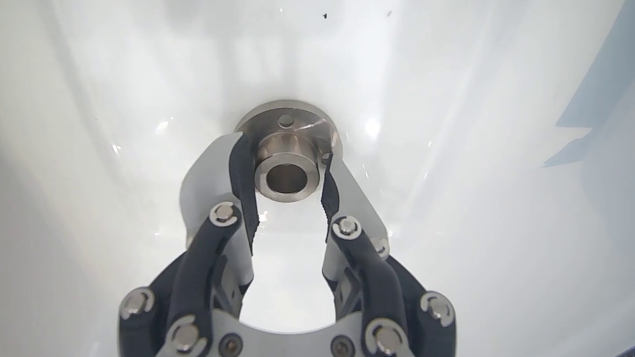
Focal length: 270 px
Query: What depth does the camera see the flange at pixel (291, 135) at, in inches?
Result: Somewhere near 4.9in.
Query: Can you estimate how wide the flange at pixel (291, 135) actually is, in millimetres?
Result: That'd be about 42mm.
